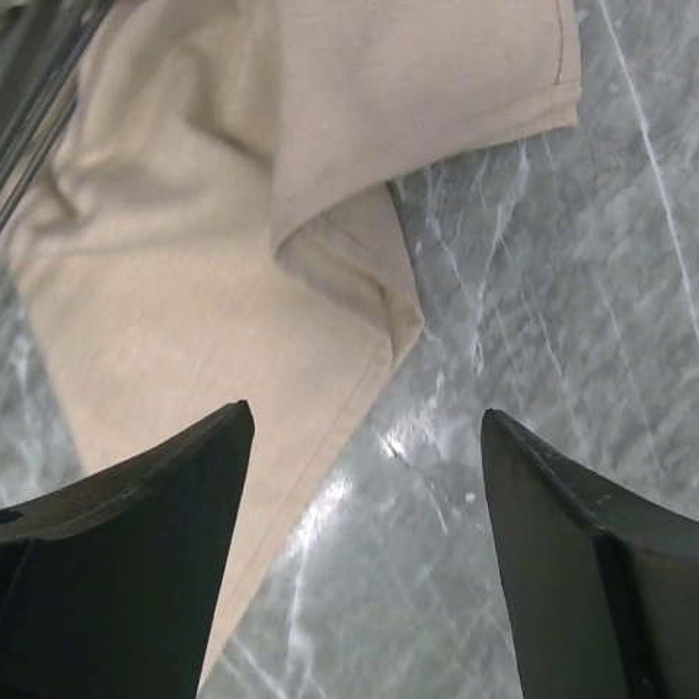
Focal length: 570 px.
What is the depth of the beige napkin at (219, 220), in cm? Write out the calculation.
Actual size: about 17.6 cm
Edges: (73, 122), (409, 347)
Size in the image = sqrt((409 - 73)^2 + (347 - 122)^2) = 404 px
Depth = focal length * actual size / size in the image = 570 * 17.6 / 404 = 24.8 cm
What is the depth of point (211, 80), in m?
0.241
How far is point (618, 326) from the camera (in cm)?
28.2
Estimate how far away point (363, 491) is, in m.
0.289
